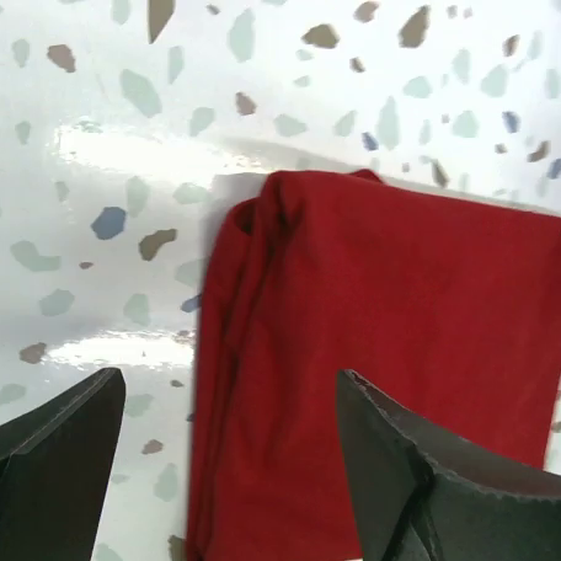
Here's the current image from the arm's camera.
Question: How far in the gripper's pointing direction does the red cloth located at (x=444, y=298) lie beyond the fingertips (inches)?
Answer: 3.8 inches

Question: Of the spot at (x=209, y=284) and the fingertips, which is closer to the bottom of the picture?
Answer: the fingertips

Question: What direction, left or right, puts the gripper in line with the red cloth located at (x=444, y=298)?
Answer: right

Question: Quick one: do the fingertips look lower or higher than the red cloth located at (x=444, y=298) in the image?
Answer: lower

